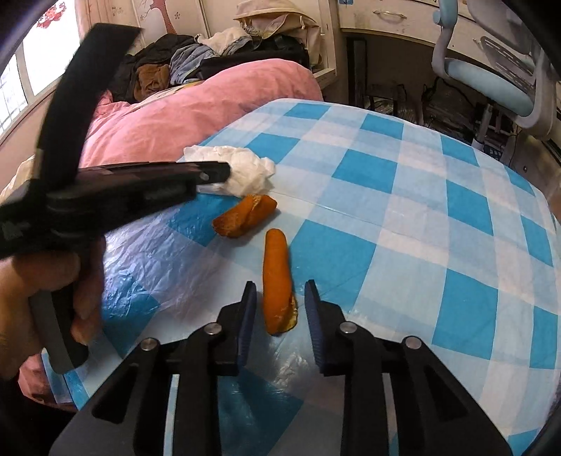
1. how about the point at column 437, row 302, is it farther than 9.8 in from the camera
no
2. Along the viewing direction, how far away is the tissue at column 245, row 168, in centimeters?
18.0 cm
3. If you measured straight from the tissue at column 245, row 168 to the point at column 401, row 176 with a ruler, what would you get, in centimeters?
14.5 cm
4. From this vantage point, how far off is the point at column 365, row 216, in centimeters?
15.5 cm
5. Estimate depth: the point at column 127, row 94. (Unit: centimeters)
67.0 cm
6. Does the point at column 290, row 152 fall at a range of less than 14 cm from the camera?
no
